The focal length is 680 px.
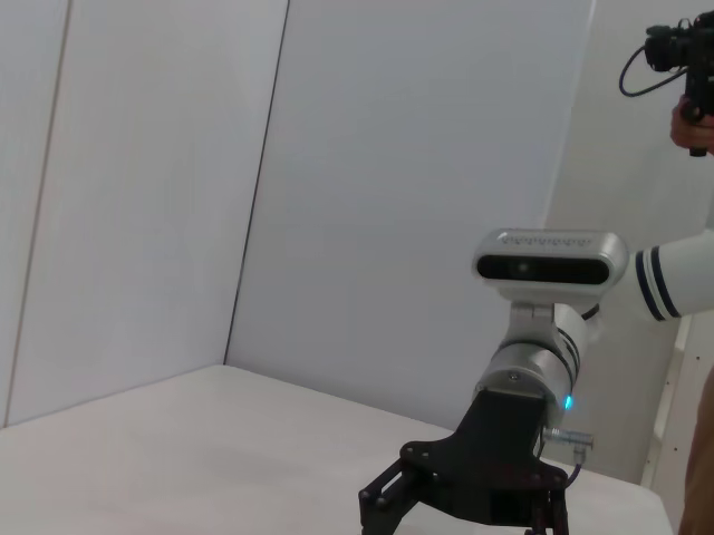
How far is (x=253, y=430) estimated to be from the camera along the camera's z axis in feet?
2.385

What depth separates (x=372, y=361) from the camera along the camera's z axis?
91.0cm

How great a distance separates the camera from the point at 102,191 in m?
0.638

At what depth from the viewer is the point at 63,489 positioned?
1.719 feet

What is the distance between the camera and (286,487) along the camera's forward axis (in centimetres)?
60.2

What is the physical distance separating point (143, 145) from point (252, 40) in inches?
9.66

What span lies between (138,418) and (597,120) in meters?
1.339

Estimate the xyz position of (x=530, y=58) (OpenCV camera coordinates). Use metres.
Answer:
(0.227, -0.267, 0.858)

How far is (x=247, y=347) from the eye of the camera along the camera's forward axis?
0.940 m

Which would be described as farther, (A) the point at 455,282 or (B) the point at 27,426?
(A) the point at 455,282

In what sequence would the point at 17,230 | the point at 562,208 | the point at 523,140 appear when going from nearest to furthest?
the point at 17,230 < the point at 523,140 < the point at 562,208

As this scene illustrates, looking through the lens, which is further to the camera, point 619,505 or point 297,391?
point 297,391

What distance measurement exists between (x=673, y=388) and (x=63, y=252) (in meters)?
1.588

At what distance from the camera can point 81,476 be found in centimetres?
55.3

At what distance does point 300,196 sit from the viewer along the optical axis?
36.29 inches

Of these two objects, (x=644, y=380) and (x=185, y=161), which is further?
(x=644, y=380)

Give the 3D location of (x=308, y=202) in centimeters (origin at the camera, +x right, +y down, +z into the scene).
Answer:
(-5.6, -9.3, 92.0)

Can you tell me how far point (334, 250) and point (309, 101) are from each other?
7.97 inches

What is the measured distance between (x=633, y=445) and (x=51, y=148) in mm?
1635

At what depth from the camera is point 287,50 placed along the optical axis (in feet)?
3.019

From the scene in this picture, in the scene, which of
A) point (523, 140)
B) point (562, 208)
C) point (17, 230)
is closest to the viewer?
point (17, 230)

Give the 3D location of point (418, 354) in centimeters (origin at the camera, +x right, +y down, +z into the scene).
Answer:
(9.2, 11.2, 89.9)

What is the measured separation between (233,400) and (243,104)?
368mm
